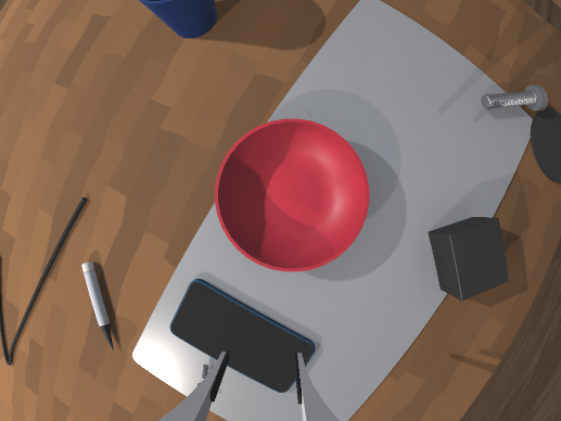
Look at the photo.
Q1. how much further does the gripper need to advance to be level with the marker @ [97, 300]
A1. 14.8 centimetres.

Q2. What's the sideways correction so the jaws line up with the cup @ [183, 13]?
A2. Left 7.9 centimetres.

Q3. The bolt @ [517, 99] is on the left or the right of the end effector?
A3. Right.

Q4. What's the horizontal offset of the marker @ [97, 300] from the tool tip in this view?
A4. Left 19.3 centimetres.

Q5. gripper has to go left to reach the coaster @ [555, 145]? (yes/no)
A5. No.

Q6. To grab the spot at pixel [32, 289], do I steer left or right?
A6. Left.

